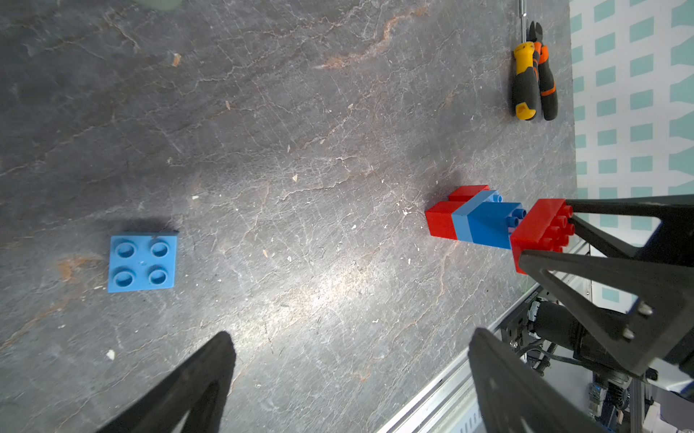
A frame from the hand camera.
- the loose light-blue brick left/right of gripper: left
- the half-built giraffe lateral side relative to the gripper: right
- estimated depth of the loose light-blue brick: 5.9 inches
- forward reach from fingertips to the half-built giraffe: 5.9 inches
